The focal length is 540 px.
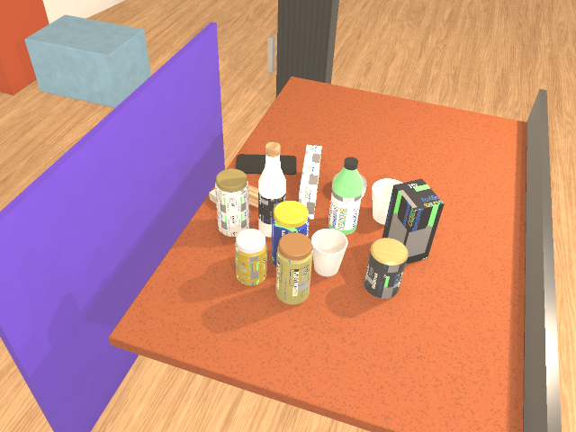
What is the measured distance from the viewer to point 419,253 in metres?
1.17

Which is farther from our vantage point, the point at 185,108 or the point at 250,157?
the point at 185,108

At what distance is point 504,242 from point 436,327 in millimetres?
316

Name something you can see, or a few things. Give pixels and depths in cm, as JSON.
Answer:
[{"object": "can", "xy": [385, 267], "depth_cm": 103.6}, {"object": "box", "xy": [413, 218], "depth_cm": 107.5}, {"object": "bottle", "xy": [346, 198], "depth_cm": 116.2}]

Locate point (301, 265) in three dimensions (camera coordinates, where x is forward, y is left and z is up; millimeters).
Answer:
(1002, -26, -93)

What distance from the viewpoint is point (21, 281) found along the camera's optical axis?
1144 millimetres

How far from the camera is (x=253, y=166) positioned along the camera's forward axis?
4.595ft

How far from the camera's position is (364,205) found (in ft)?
4.31

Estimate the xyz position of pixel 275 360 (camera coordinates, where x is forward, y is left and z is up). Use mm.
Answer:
(988, 22, -266)

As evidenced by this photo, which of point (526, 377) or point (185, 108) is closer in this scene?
point (526, 377)

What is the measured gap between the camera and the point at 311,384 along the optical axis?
954 mm

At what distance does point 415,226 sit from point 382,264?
123mm

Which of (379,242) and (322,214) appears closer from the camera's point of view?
(379,242)

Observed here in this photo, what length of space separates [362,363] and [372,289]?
0.535 ft

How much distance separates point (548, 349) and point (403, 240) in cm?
34.7

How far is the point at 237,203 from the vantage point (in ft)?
3.77

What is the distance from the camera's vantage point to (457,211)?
4.305 ft

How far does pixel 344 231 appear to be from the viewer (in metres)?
1.23
